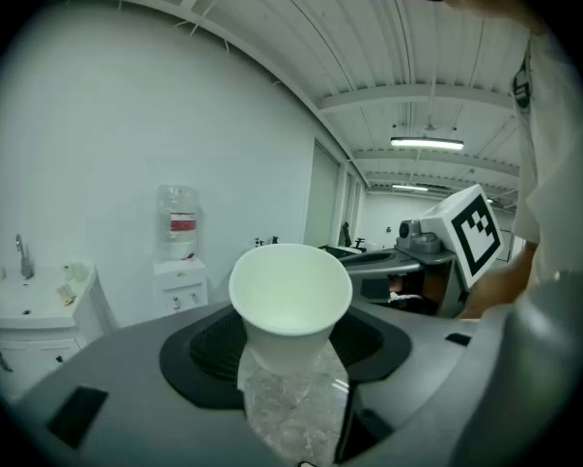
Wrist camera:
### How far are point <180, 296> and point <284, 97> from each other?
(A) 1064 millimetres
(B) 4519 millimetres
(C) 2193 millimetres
C

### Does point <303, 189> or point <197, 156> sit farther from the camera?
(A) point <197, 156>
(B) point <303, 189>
B

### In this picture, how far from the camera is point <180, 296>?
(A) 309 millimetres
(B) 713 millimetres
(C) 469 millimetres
B

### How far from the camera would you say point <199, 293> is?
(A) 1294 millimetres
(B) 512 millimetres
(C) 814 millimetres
C

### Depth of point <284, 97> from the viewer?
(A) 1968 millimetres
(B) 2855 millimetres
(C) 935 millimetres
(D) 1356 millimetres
D

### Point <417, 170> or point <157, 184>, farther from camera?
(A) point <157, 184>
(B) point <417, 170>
B

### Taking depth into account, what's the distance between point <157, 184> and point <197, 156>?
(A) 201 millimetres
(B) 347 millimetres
B

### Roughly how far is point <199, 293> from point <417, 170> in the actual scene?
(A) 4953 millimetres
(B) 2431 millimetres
A

